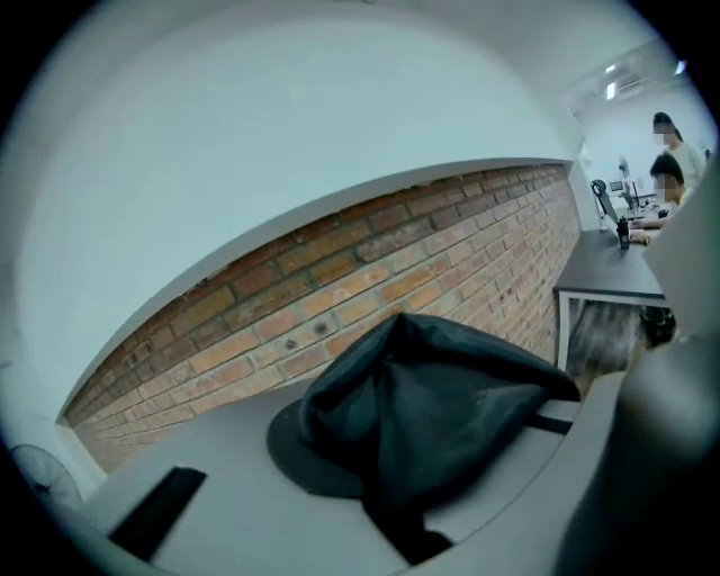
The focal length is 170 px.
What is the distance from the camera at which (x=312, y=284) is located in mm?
384

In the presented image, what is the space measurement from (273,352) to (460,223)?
647mm

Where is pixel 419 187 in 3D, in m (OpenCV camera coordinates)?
(0.167, -0.289, 0.439)

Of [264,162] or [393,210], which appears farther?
[393,210]

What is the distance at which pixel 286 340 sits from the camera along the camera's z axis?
375 mm

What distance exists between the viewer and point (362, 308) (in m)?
0.414

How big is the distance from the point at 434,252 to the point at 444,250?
39mm

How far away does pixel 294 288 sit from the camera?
0.376 m

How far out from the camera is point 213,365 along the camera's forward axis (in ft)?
1.091

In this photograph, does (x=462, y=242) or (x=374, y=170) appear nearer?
(x=374, y=170)

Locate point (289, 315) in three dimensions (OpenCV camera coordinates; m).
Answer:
(-0.167, 0.067, 0.375)

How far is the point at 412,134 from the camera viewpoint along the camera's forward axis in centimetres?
28.5

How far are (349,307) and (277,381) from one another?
0.874ft

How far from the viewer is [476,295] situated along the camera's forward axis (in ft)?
1.644

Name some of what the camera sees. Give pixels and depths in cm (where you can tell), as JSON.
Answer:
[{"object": "jacket", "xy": [433, 411]}, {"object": "wall", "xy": [371, 270], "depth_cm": 41.6}]

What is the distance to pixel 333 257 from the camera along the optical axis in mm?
393

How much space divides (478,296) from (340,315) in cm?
45.6

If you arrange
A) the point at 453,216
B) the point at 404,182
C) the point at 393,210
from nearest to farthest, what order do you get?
the point at 404,182 → the point at 393,210 → the point at 453,216
